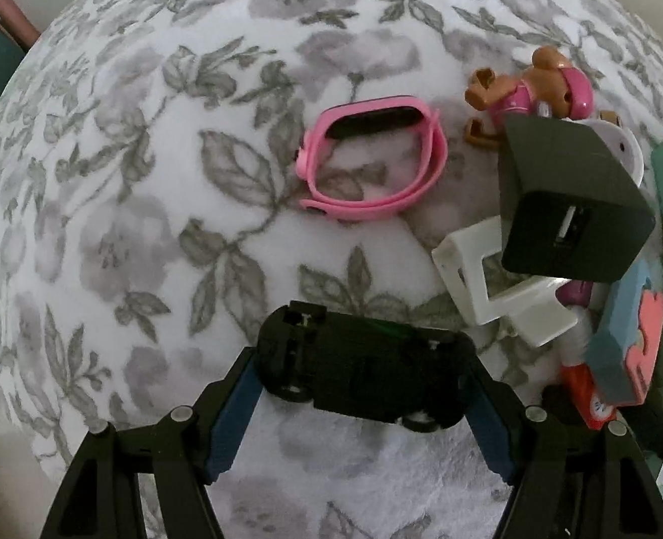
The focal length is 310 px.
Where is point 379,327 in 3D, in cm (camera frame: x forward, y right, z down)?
(10.5, 1.6, 2.0)

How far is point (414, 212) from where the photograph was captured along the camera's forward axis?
0.125m

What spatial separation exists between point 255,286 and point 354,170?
65 millimetres

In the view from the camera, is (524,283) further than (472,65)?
No

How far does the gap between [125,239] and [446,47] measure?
20.6cm

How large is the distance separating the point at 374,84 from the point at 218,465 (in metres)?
0.168

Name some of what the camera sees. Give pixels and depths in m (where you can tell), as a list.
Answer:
- black toy car [365,371]: 0.099 m
- pink watch band [374,159]

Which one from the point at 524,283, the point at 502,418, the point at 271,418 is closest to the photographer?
the point at 502,418

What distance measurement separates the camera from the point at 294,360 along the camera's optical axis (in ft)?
0.351

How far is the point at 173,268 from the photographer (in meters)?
0.132

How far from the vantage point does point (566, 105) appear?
9.7 cm

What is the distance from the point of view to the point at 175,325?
5.05 inches

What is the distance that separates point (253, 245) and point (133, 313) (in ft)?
0.242

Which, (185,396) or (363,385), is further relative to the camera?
(185,396)

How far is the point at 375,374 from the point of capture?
3.85 inches

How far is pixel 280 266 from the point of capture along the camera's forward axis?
0.127 metres

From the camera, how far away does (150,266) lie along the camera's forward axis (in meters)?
0.133

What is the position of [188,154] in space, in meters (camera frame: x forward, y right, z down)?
(0.139, -0.074, -0.058)
